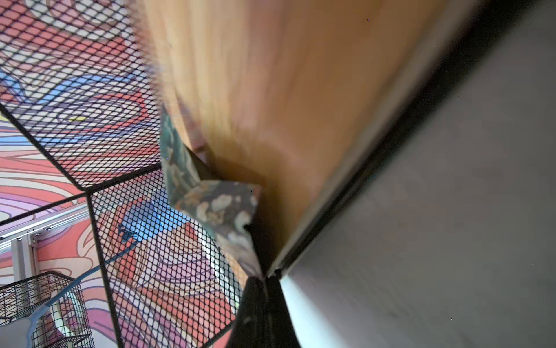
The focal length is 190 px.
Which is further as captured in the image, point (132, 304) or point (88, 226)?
point (88, 226)

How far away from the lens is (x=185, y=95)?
8.1cm

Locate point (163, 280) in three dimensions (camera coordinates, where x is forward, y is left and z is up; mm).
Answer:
(519, 288, -264)

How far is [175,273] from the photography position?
0.539 metres

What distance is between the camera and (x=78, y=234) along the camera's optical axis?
0.560 meters

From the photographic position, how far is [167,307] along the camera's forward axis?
485 millimetres

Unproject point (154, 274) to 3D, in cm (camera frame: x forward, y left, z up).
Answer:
(52.3, 31.3, -25.1)

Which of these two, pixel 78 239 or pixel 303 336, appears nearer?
pixel 303 336

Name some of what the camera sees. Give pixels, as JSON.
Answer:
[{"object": "shelf", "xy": [271, 75]}, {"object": "tea bag", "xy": [210, 199]}]

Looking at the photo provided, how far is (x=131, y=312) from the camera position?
464 millimetres

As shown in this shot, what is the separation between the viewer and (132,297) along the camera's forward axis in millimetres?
488

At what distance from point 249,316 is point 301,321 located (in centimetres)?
1.8

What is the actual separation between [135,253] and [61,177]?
258 millimetres

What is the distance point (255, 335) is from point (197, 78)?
79 mm

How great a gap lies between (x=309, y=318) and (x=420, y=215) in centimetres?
8.5

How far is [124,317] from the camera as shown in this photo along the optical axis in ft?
1.513

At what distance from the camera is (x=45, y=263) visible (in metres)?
0.497

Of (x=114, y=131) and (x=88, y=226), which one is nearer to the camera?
(x=114, y=131)
